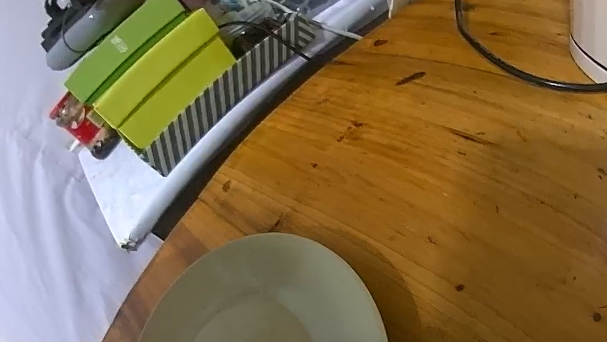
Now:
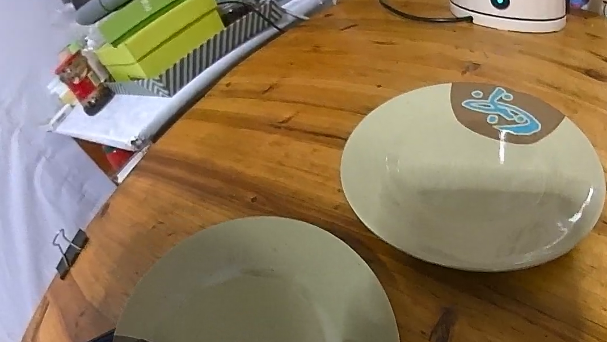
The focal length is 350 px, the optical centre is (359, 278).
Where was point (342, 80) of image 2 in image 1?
[397, 244]
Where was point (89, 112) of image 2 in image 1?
[97, 155]
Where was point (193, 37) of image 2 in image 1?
[191, 81]
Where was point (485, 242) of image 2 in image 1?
out of view
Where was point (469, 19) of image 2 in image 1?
out of view
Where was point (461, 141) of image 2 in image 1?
out of view
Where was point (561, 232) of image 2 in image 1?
out of view
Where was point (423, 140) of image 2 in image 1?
out of view
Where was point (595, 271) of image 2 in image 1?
out of view
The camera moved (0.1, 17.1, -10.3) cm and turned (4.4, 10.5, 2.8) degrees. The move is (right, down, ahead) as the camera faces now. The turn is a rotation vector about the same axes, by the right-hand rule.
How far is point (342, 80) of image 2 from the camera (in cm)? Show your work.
Match in image 1: (397, 244)
Lens distortion: too large to triangulate
Depth by eye ~ 27.3 cm
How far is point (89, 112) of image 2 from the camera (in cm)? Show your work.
Match in image 1: (97, 155)
Lens distortion: too large to triangulate
Depth by eye ~ 46.4 cm
